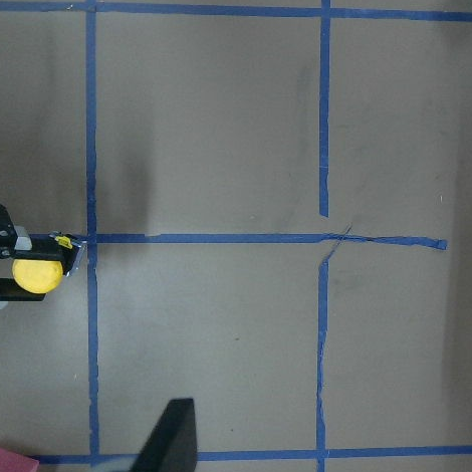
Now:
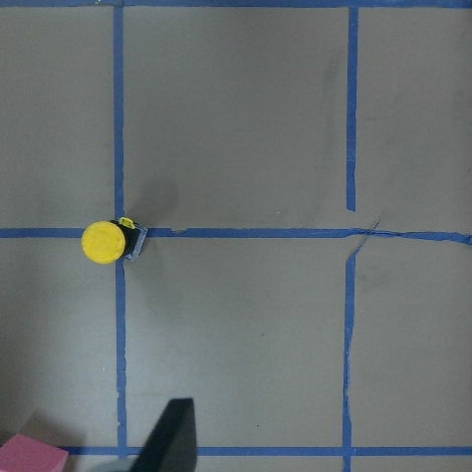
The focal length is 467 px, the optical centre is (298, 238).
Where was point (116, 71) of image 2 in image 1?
[89, 77]
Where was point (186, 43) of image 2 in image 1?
[159, 50]
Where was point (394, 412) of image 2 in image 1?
[367, 414]
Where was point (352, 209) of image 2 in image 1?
[325, 214]
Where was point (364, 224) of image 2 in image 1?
[336, 229]
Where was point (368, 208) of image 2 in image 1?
[340, 213]
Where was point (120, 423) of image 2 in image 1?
[92, 431]
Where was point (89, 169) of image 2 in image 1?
[61, 174]
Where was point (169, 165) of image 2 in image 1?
[142, 170]
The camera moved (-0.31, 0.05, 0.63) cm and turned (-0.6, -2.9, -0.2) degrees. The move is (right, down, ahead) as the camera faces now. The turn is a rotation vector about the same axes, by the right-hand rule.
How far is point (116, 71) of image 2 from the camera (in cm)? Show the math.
Same point in image 1: (89, 77)
Lens distortion: small
With the camera's turn undone = (89, 77) rotated by (0.6, 2.9, 0.2) degrees = (117, 74)
Disparity in y = 74 - 71 = 3 px, too small to triangulate
Estimated depth ≈ 47.8 cm
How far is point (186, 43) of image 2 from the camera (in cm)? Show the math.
Same point in image 1: (159, 50)
Lens distortion: small
With the camera's turn undone = (159, 50) rotated by (0.6, 2.9, 0.2) degrees = (184, 46)
Disparity in y = 46 - 43 = 3 px, too small to triangulate
Estimated depth ≈ 47.7 cm
